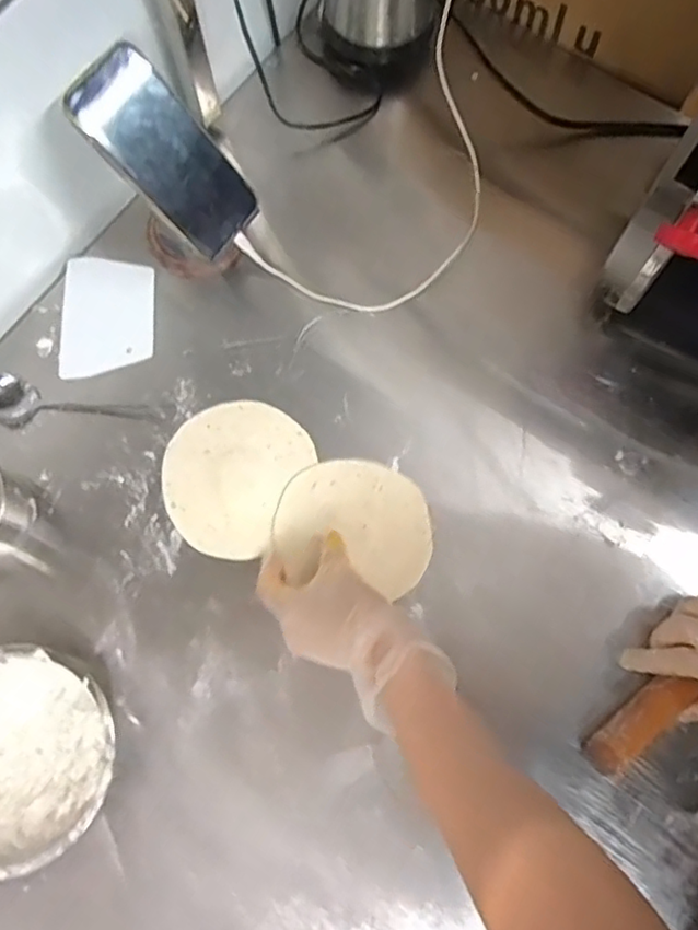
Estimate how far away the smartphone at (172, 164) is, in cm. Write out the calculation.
Edge pixels: (87, 68), (239, 232)
Physical span across the line of sight ≈ 18.6 cm
Span in the image = √((239 - 87)² + (232 - 68)²) = 224 px
Focal length ≈ 670 px
Distance = focal length · physical span / span in the image = 670 · 18.6 / 224 = 55.6 cm
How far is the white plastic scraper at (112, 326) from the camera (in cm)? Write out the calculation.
Edge pixels: (89, 256), (89, 378)
Physical span across the line of sight ≈ 11.2 cm
Span in the image = 378 - 256 = 122 px
Distance = focal length · physical span / span in the image = 670 · 11.2 / 122 = 61.5 cm
